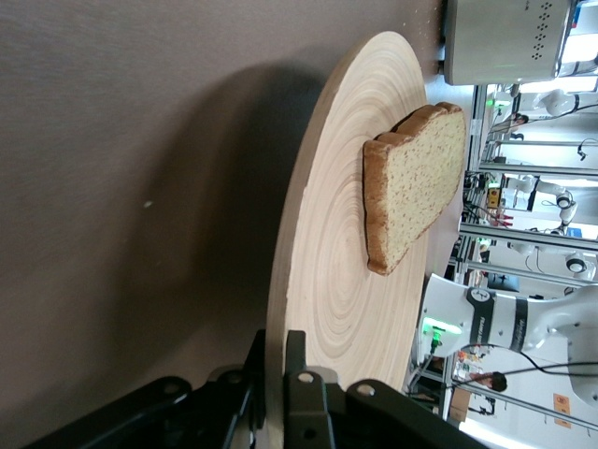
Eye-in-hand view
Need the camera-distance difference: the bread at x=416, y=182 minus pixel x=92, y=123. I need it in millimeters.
168
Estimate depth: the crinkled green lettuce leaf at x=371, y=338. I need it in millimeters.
no crinkled green lettuce leaf in this image
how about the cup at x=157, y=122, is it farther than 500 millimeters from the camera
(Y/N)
no cup visible
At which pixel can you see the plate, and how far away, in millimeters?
x=327, y=262, 224 millimeters
